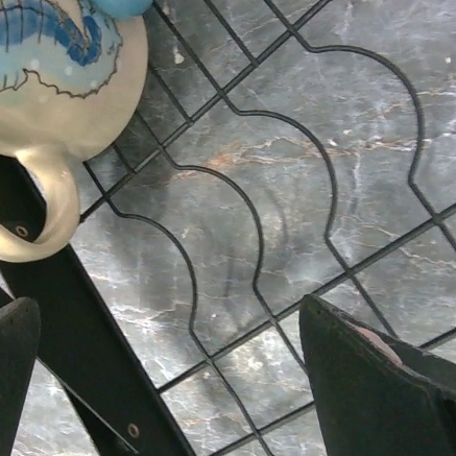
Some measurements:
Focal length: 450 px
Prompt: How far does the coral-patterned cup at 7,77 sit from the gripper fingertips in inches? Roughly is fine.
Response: 4

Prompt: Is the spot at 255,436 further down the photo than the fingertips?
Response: yes

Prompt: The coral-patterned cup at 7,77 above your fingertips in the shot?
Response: yes

